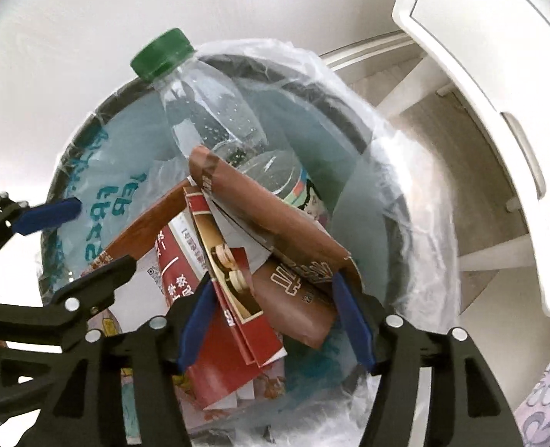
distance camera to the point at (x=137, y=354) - 5 centimeters
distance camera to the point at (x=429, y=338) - 6 centimeters
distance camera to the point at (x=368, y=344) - 7 centimeters
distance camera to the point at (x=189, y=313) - 8 centimeters
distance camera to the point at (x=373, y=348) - 7 centimeters
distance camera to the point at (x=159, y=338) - 6 centimeters
